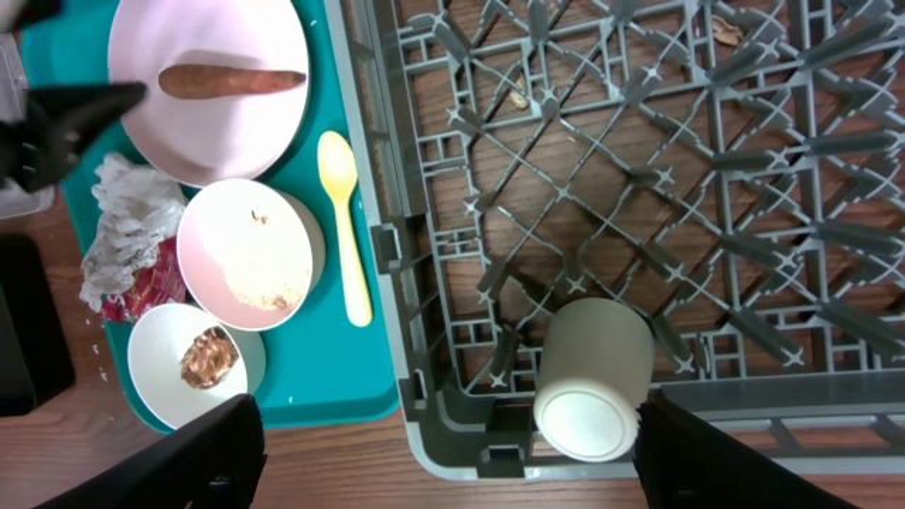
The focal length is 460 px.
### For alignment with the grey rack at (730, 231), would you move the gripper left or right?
right

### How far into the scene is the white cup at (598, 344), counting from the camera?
roughly 27 centimetres

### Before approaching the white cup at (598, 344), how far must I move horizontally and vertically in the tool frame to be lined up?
right 9 centimetres, then down 9 centimetres

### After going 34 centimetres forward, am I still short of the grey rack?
no

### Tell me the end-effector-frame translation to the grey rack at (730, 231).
right 19 centimetres, then down 4 centimetres, then forward 21 centimetres

